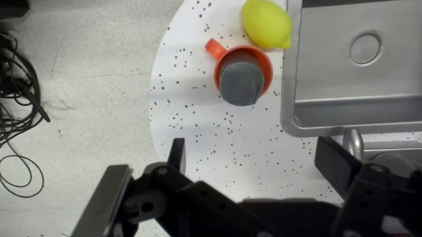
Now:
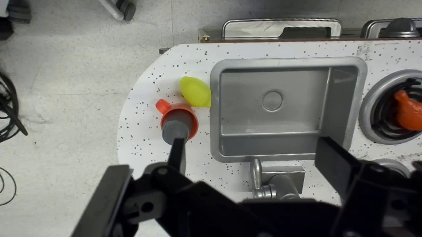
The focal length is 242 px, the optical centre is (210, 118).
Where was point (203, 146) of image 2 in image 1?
[269, 113]
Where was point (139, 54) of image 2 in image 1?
[166, 26]
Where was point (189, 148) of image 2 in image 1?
[249, 118]
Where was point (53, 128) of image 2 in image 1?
[77, 115]
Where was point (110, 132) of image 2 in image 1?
[137, 117]
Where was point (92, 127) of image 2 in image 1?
[117, 113]
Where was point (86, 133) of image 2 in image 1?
[111, 119]
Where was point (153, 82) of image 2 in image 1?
[200, 15]
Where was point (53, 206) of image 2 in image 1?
[81, 199]
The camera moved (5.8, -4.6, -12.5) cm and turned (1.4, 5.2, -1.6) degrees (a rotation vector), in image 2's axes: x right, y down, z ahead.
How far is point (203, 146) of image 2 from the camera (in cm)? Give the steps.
Match in image 1: (269, 113)
Lens distortion: small
Corrected for the turn = (269, 113) rotated by (-1.4, -5.2, 1.6) degrees = (246, 120)
Disparity in x = 246 − 203 = 43 px
Pixels from centre = 246 − 210 = 36 px
Depth = (focal length × move right − pixels from centre × move ahead) ÷ disparity = (242 × 5.8 − 36 × (-12.5)) ÷ 43 = (1403.6 − (-450)) ÷ 43 = 1853.6 ÷ 43 = 43.1 cm
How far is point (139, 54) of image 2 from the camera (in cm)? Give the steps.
Match in image 1: (166, 26)
Lens distortion: small
Corrected for the turn = (166, 26) rotated by (-1.4, -5.2, 1.6) degrees = (146, 29)
Disparity in y = 29 − 54 = -25 px
Pixels from centre = 29 − 118 = -89 px
Depth = (focal length × move down − pixels from centre × move ahead) ÷ disparity = (242 × (-4.6) − (-89) × (-12.5)) ÷ (-25) = (-1113.2 − 1112.5) ÷ (-25) = -2225.7 ÷ (-25) = 89.0 cm
